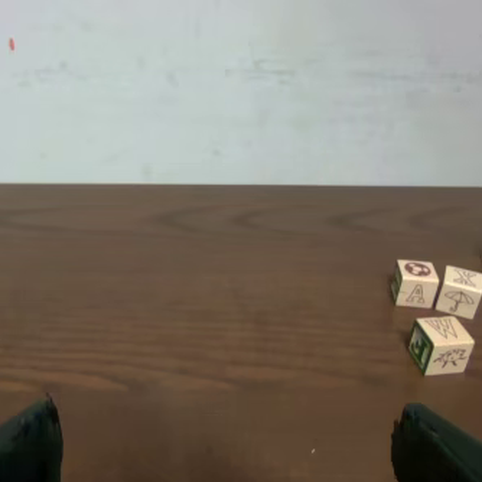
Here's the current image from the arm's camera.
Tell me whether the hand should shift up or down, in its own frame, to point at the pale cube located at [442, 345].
down

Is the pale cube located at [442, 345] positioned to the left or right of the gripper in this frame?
right

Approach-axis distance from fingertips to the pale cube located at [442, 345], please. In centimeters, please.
18.7

